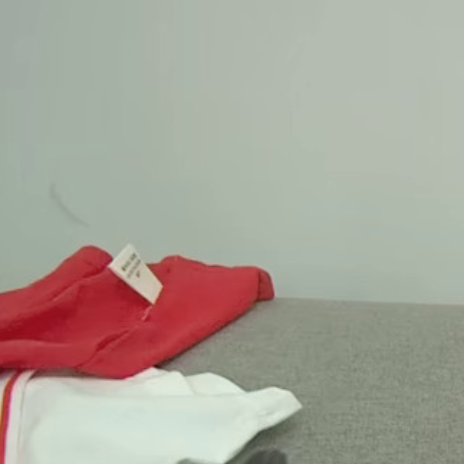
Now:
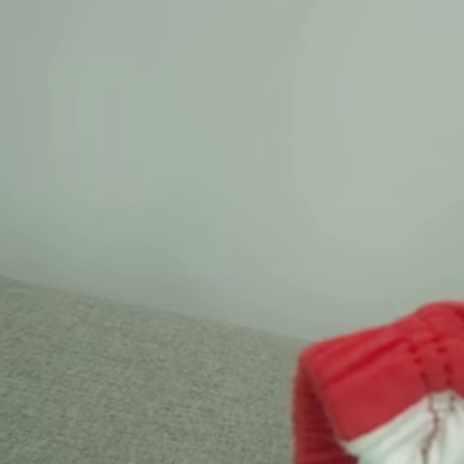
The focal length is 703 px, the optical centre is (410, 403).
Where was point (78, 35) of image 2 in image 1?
[288, 170]
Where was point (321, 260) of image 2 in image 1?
[448, 272]
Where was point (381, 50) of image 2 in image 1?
[460, 133]
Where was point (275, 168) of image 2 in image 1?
[410, 220]
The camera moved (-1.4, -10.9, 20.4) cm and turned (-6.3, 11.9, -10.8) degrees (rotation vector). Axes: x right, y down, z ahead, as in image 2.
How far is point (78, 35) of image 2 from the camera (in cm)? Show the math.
Match in image 1: (288, 170)
Lens distortion: too large to triangulate
Depth by eye ≈ 34.0 cm
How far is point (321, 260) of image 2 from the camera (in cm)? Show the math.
Match in image 1: (448, 272)
Lens distortion: small
With the camera's turn undone = (448, 272) rotated by (6.3, -11.9, 10.8) degrees = (333, 185)
Disparity in y = 185 - 260 = -75 px
Pixels from centre = 185 - 403 = -218 px
Depth = (focal length · move down - pixels from centre · move ahead) / disparity = (703 · (-10.9) - (-218) · 20.4) / (-75) = (-7662.7 - (-4447.2)) / (-75) = -3215.5 / (-75) = 42.9 cm
